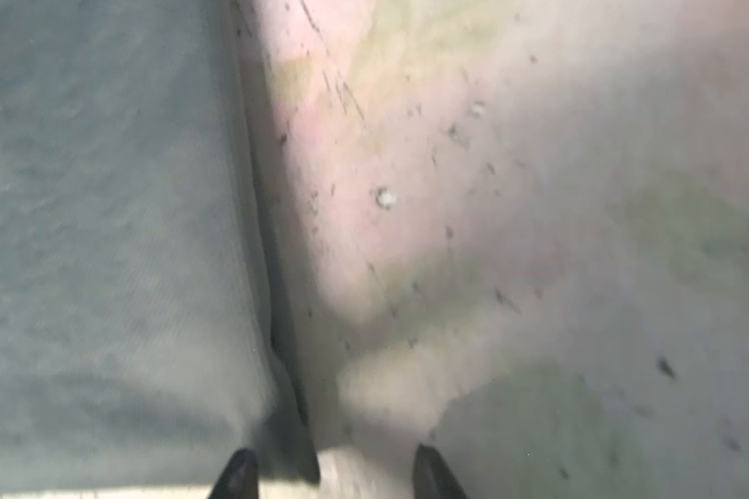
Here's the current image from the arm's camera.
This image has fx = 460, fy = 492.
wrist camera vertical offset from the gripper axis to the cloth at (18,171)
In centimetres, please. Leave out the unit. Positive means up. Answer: 3.8
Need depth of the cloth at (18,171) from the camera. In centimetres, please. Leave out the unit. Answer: 12.8
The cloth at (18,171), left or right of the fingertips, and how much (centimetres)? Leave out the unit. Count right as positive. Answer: -8.4
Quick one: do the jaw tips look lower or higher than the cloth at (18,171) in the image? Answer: lower
